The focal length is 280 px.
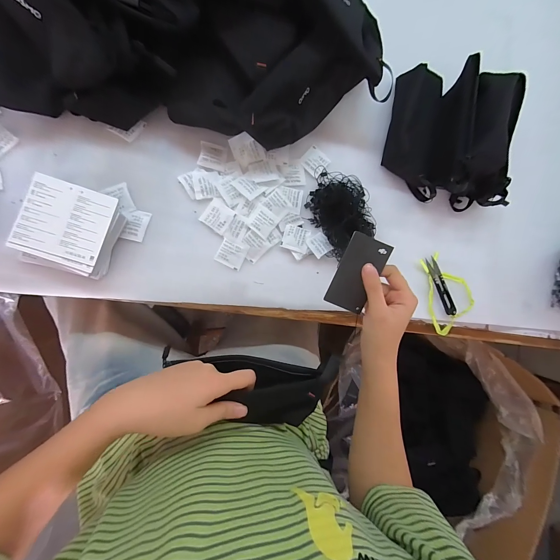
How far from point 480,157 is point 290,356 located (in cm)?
43.0

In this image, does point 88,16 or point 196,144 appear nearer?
point 88,16

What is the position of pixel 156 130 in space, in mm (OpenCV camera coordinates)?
(-178, -216, 399)

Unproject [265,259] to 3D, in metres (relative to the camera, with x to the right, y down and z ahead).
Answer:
(-0.022, -0.032, 0.422)

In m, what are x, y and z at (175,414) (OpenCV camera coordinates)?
(-0.098, 0.125, 0.258)

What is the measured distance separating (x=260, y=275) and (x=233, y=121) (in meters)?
0.215

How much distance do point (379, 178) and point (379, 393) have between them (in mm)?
337

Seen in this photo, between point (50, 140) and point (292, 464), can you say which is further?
point (50, 140)

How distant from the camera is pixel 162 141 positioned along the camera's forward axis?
39.9cm

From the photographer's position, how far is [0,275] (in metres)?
0.370

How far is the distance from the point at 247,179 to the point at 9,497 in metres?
0.418

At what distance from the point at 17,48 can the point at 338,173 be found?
43.3cm

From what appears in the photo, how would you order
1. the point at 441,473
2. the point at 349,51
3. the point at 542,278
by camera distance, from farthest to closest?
the point at 441,473, the point at 542,278, the point at 349,51

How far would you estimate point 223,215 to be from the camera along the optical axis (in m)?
0.406

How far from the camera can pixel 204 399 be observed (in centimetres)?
27.4

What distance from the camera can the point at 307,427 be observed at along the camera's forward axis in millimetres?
399

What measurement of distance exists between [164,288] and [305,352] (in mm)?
266

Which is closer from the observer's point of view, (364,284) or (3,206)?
(364,284)

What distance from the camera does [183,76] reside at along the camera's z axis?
34.7cm

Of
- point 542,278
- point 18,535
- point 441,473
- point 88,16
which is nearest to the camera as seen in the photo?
point 18,535

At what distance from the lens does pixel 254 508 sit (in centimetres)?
23.7

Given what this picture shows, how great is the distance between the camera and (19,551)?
250mm

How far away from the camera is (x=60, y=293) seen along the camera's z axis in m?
0.375
